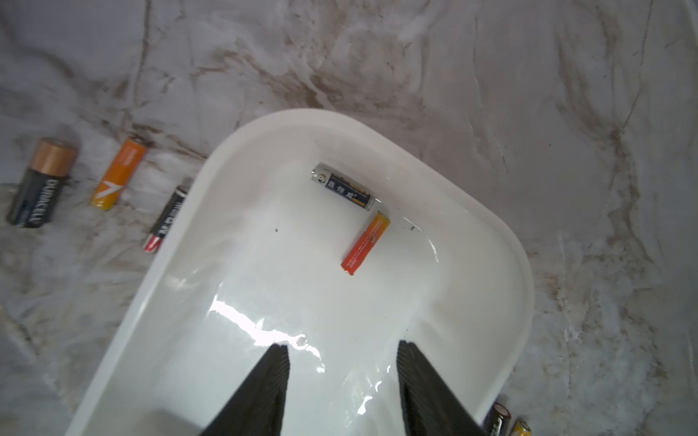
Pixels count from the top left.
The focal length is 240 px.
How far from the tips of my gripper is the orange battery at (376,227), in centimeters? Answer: roughly 8.5 cm
